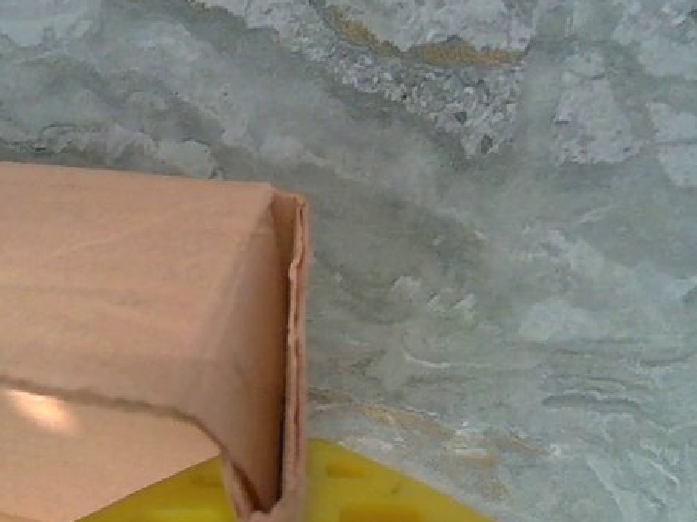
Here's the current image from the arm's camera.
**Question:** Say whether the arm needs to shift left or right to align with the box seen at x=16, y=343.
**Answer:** left

